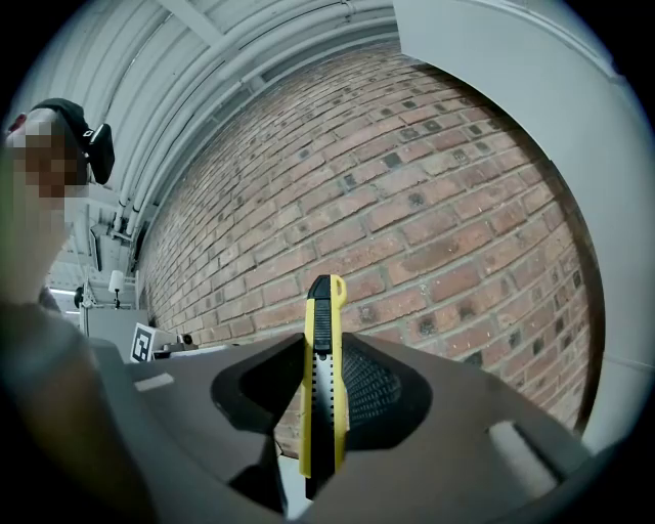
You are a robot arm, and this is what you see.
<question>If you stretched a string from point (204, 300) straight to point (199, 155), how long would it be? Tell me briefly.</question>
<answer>roughly 111.3 cm</answer>
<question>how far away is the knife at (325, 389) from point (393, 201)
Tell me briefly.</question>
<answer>~33.6 cm</answer>
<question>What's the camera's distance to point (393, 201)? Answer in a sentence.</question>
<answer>Its depth is about 30.4 cm.</answer>
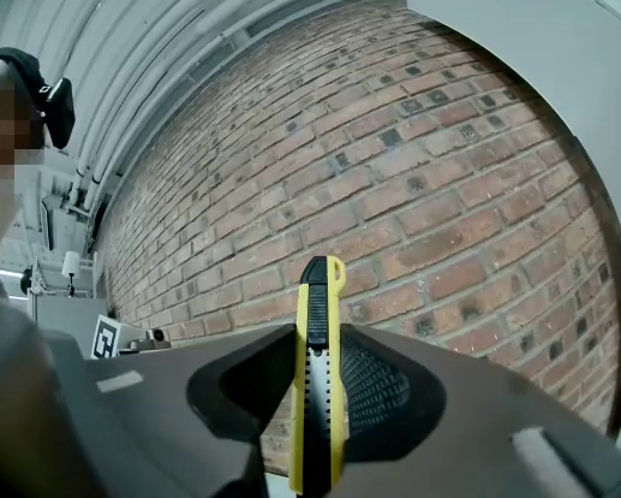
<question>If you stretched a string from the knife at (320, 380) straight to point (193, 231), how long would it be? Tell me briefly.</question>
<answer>roughly 58.4 cm</answer>
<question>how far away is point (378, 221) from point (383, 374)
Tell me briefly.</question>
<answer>~28.4 cm</answer>
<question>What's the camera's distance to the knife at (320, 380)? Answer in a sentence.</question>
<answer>Its depth is about 10.2 cm.</answer>
